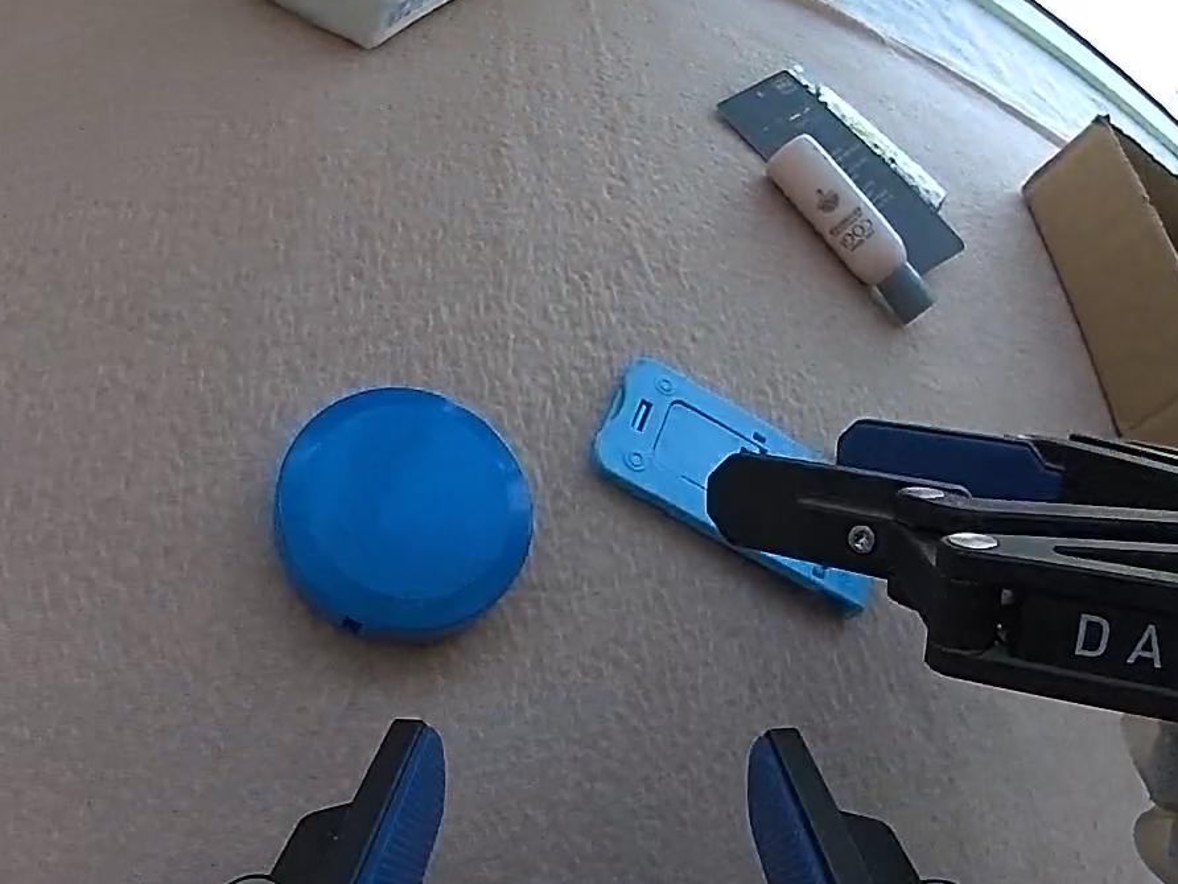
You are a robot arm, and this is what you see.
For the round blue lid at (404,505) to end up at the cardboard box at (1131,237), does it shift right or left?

right

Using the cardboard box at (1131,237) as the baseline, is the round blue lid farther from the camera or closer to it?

closer

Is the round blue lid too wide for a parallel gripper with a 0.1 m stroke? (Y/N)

N

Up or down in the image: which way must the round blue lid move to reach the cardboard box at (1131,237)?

up

